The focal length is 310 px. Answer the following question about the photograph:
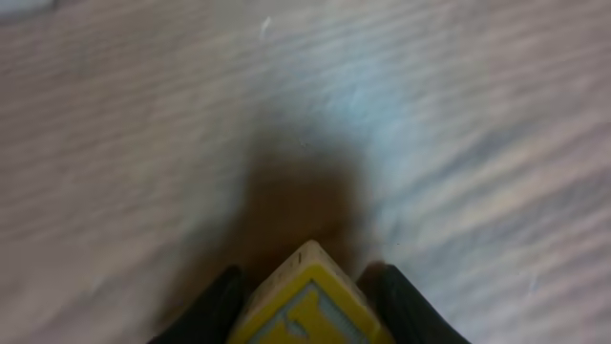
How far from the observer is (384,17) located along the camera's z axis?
100 millimetres

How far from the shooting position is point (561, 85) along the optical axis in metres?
0.10

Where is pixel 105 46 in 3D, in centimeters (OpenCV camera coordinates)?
(-6.7, -4.2, 10.3)

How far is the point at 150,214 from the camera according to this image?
0.10 metres

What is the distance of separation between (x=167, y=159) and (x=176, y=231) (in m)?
0.02

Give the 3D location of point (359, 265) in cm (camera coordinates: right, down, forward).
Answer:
(1.7, 3.0, 10.0)

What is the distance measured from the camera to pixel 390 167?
100 millimetres

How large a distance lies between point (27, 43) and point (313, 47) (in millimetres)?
96

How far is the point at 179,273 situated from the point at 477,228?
98 millimetres

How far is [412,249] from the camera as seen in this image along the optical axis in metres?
0.10

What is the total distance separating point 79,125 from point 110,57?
0.081 ft

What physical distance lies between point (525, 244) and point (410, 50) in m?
0.07

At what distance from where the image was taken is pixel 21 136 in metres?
0.10

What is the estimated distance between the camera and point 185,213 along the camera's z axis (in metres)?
0.10

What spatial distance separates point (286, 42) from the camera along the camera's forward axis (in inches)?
3.98

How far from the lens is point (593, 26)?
9.9cm

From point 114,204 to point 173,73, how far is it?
4.8cm

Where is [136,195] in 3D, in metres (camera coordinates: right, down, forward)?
(-0.056, 0.007, 0.102)
